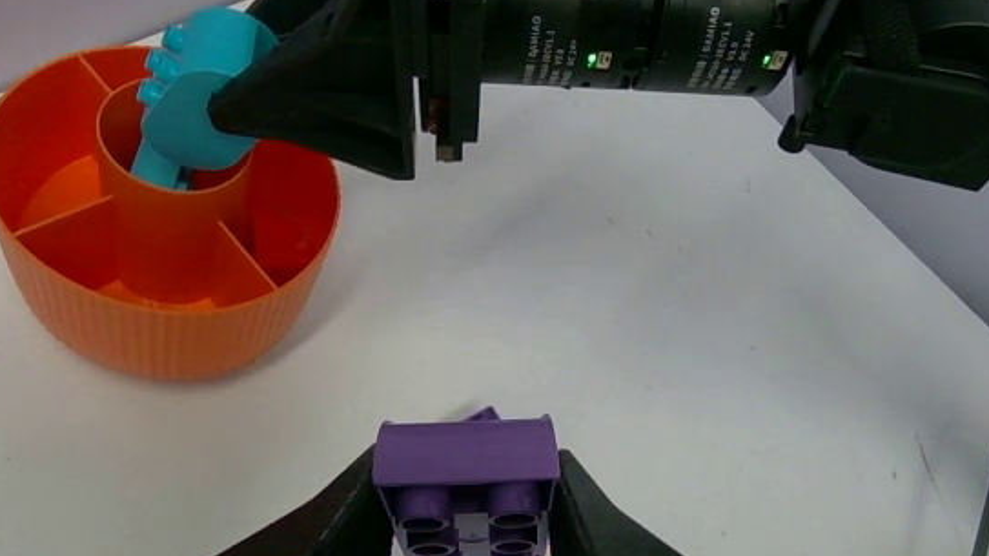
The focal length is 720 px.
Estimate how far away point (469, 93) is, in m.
0.235
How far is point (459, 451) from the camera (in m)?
0.123
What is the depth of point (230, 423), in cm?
37.9
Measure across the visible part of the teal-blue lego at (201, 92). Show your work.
True size: about 7.6 cm
Endpoints: (181, 189), (220, 7)
Apparent size = sqrt((220 - 181)^2 + (189 - 7)^2) = 186 px
